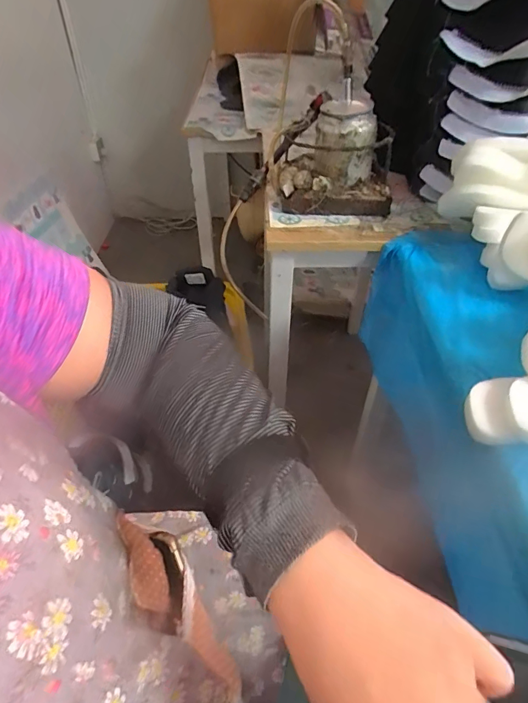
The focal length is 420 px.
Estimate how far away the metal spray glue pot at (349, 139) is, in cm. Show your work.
Edge pixels: (349, 78), (342, 188)
Real size: about 18.8 cm
Size in the image = sqrt((349 - 342)^2 + (188 - 78)^2) = 110 px
Distance = focal length * real size / size in the image = 420 * 18.8 / 110 = 71.8 cm
